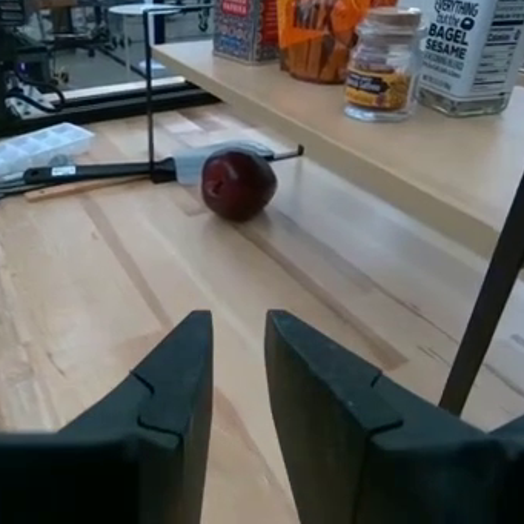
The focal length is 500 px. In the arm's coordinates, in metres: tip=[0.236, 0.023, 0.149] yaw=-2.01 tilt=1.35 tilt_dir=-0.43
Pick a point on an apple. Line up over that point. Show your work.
Apple: at (237, 172)
Going straight down, the gripper lands: below the picture
Offset right in the picture ≈ 0.020 m
Offset up in the picture ≈ 0.336 m
Picture right, in the arm's axes = (cos(yaw), sin(yaw)) = (cos(-2.01), sin(-2.01)) = (-0.425, -0.905)
Picture up, in the arm's axes = (-sin(yaw), cos(yaw)) = (0.905, -0.425)
Move = offset right * picture right + offset up * picture up = 0.020 * (-0.425, -0.905) + 0.336 * (0.905, -0.425) = (0.296, -0.161) m
New position = tip + move = (0.236, 0.023) + (0.296, -0.161) = (0.532, -0.138) m
Length of the move = sqrt(0.296^2 + (-0.161)^2) = 0.337 m
Lined up before moving (within 0.02 m)? 0.337 >= 0.02, so no
